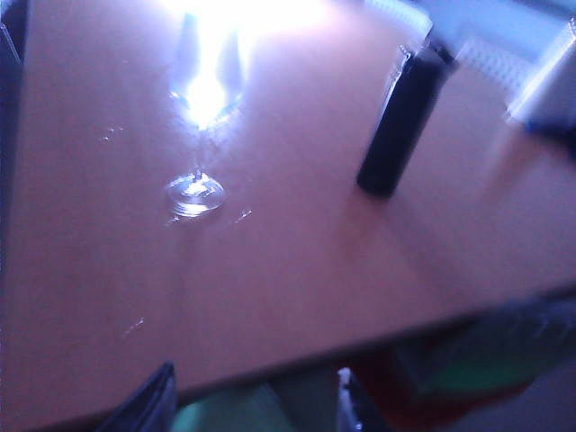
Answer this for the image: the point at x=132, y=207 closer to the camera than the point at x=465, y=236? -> yes
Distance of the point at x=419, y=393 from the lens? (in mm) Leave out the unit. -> 581
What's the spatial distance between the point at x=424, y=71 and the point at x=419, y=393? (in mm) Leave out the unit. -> 435
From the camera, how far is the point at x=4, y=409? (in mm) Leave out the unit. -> 291
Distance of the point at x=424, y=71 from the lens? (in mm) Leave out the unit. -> 500
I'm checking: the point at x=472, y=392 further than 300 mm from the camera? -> yes
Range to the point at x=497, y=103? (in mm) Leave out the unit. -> 1161
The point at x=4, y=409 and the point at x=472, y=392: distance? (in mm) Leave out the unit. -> 579
